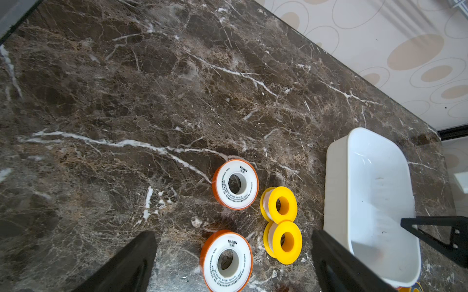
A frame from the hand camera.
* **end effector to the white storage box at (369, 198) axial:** 8.8 inches.
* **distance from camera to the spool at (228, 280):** 8.6 inches.
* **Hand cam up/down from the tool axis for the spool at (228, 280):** Down.
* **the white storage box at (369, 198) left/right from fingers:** Right 12.5 inches.
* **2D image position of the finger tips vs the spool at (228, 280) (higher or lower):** Higher.
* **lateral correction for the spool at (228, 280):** Left 0.2 inches.
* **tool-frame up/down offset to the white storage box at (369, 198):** Down 7.3 inches.
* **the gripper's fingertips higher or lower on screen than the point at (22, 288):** Higher.
